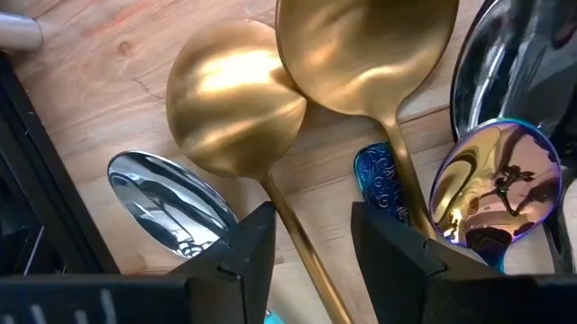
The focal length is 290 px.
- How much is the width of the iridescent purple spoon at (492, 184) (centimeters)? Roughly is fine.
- Close to 4 cm.
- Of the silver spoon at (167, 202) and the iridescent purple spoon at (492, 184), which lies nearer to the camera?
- That would be the iridescent purple spoon.
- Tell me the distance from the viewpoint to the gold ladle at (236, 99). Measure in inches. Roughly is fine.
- About 4 in from the camera.
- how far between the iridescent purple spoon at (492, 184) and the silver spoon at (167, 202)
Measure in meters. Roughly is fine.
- About 0.11 m, straight-line.
